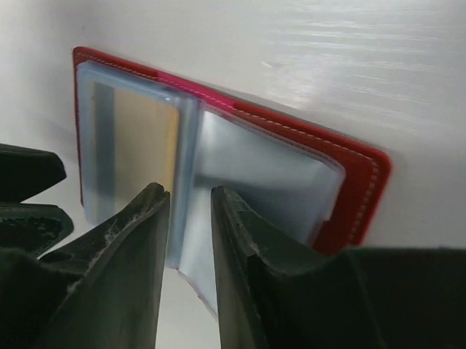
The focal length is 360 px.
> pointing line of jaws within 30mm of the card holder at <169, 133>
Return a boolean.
true
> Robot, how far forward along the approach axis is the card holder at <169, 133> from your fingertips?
~23mm
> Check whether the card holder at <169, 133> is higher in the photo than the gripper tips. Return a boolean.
true
